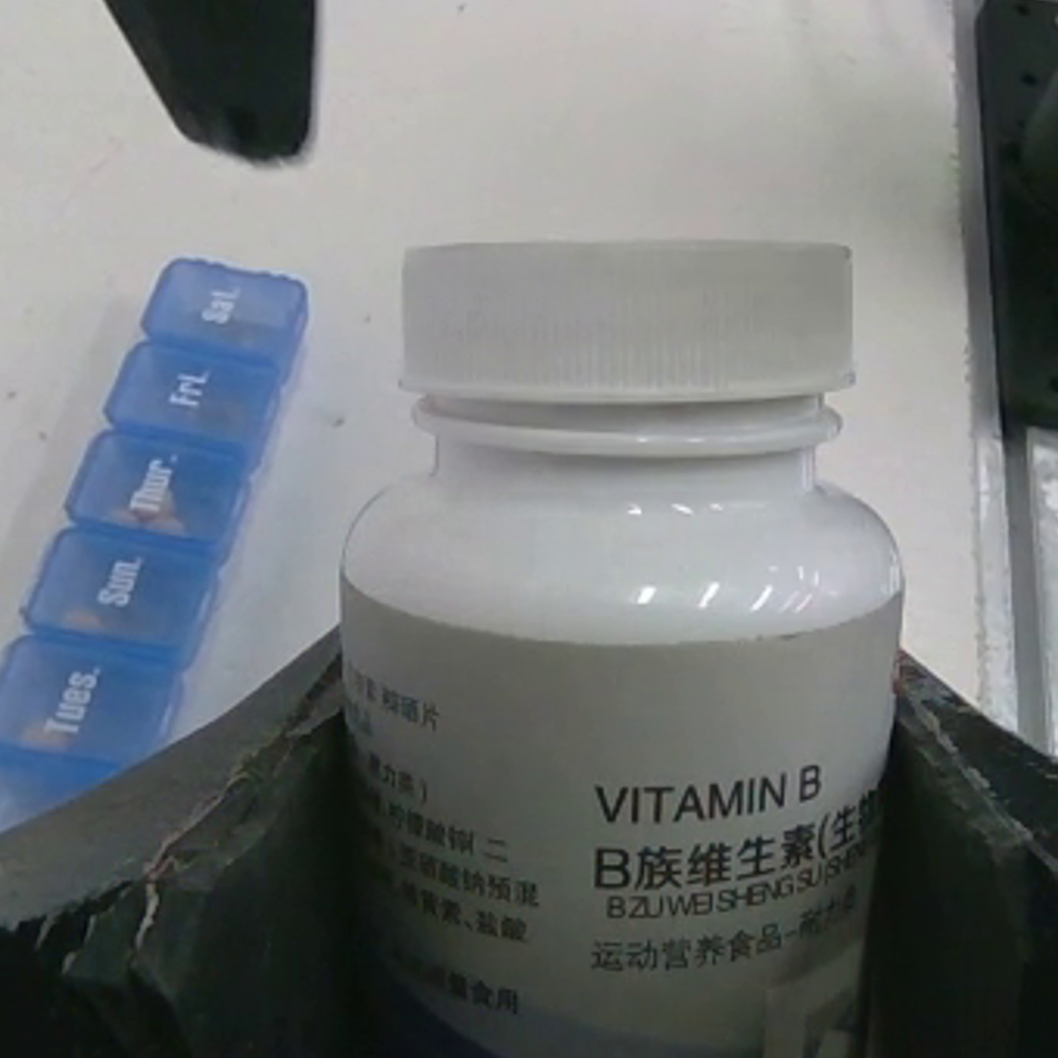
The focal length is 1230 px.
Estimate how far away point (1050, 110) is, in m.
0.39
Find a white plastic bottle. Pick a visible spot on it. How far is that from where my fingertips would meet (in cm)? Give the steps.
Where the fingertips would meet: at (618, 652), depth ≈ 14.9 cm
White plastic bottle: at (623, 648), depth ≈ 8.8 cm
Forward = object depth − fingertip depth = 8.8 − 14.9 = -6.1 cm
Right of the fingertips ≈ 0.0 cm
Down from the fingertips ≈ -0.8 cm
Distance = √(forward² + right² + down²) = √((-6.1)² + 0.0² + (-0.8)²) = 6.2 cm
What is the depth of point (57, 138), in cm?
37.6
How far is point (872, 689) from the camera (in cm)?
10.0
